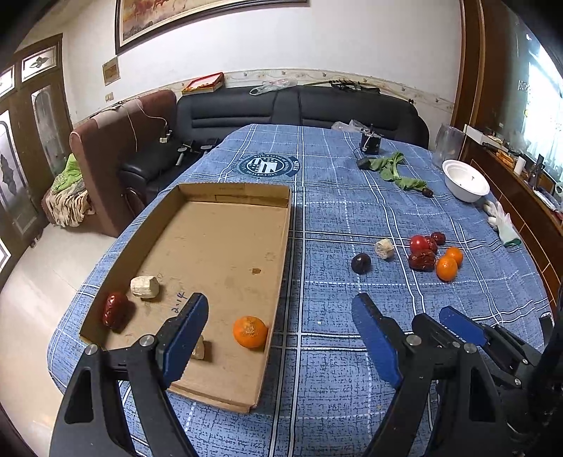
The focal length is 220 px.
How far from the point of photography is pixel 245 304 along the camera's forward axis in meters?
0.224

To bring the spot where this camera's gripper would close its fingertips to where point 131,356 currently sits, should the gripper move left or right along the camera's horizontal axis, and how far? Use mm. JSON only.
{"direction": "left", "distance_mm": 56}

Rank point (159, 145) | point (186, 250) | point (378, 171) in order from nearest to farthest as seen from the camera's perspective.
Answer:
point (186, 250)
point (378, 171)
point (159, 145)

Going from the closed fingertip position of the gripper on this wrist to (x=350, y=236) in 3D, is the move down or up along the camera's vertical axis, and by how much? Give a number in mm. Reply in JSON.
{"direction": "up", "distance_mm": 35}

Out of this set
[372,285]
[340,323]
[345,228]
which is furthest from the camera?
[345,228]

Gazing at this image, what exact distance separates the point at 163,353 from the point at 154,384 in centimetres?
1.6

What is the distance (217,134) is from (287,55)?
0.794 metres

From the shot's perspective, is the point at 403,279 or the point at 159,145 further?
the point at 159,145

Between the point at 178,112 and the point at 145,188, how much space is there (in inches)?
27.12

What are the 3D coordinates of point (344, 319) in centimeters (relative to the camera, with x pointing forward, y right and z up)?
(21.5, 6.9, -8.9)

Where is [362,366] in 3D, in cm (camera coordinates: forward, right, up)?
(17.3, 8.1, -12.7)

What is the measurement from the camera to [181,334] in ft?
0.253

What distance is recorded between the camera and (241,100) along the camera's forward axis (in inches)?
48.57

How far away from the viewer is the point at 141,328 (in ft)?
0.625

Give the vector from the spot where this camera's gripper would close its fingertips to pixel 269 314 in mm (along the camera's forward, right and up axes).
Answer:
(86, -12, -46)

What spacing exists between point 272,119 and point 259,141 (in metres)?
0.842

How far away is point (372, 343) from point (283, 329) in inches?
5.46

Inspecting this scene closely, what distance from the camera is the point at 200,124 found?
4.461 feet

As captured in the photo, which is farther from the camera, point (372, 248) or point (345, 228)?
point (345, 228)

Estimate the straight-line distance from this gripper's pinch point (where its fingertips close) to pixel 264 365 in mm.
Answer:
69

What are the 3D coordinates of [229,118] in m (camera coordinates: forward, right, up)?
(1.314, -0.350, 0.821)

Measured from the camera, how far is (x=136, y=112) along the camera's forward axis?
110.3 cm

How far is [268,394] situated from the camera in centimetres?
15.6

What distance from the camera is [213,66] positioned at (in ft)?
4.175

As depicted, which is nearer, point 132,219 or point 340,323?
point 340,323

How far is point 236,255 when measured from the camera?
10.88 inches

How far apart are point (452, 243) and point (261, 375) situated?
1.205 feet
